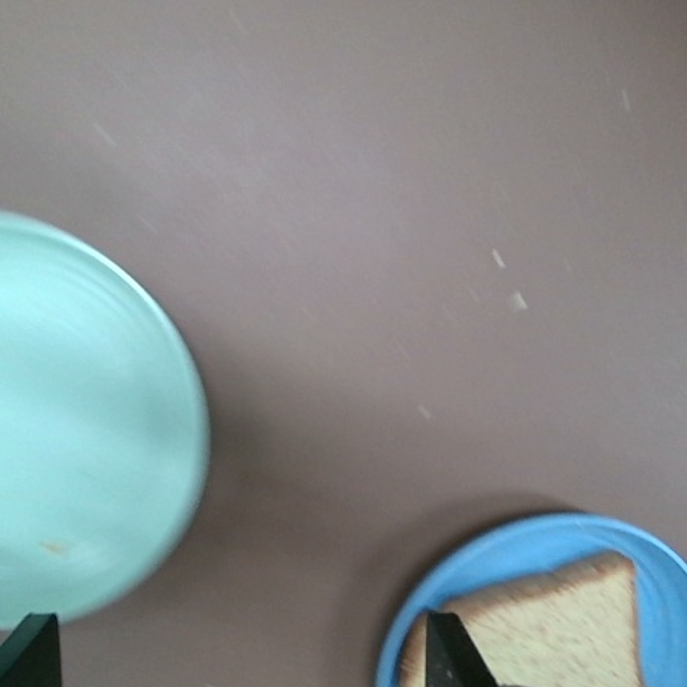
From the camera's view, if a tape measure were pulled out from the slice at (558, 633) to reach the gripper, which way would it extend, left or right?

Left

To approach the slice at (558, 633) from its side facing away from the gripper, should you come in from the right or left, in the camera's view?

Right

